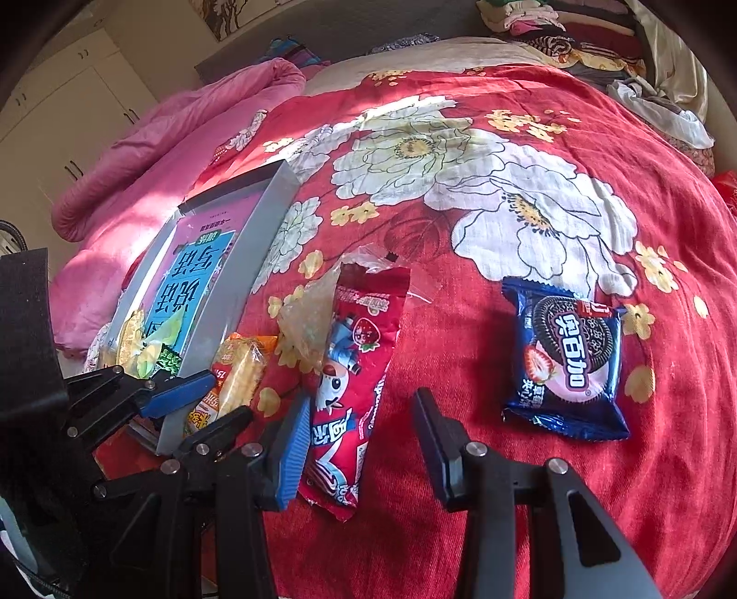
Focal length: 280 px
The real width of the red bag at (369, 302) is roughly 0.024 m.
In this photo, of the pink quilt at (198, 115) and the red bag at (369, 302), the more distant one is the pink quilt.
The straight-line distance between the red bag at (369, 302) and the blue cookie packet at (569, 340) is 0.085 m.
